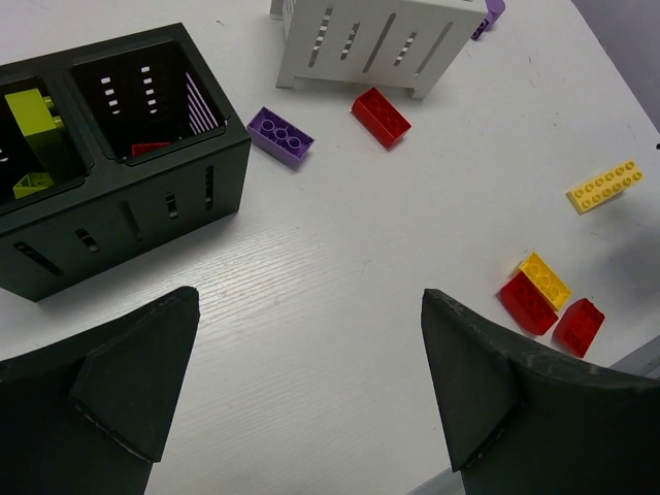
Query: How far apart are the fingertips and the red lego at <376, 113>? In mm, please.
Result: Roughly 363 millimeters.
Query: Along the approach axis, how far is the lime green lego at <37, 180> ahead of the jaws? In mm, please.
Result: Roughly 156 millimeters.
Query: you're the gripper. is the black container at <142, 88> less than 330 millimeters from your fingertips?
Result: Yes.
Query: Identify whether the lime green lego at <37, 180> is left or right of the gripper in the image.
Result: Left.
